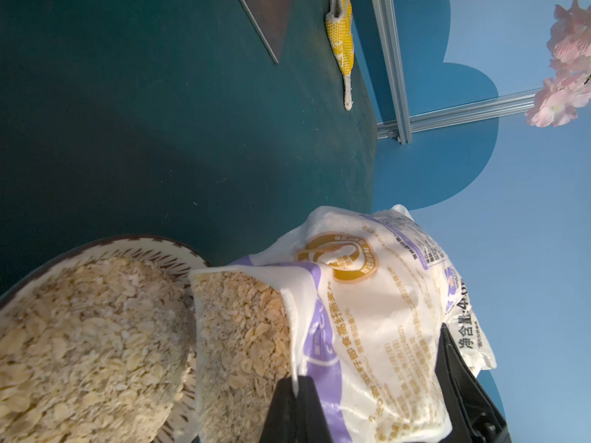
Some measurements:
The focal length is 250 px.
<question>Tell me if the surface at (x=373, y=27) is beyond 20 cm from the camera. Reply YES or NO.</question>
<answer>YES</answer>
<question>Of the surface at (x=494, y=129) and the surface at (x=264, y=207), which has the smaller depth?</question>
<answer>the surface at (x=264, y=207)</answer>
<question>What distance separates the surface at (x=48, y=71) from the camera (centimeters)?</question>
<answer>about 12.7 cm</answer>
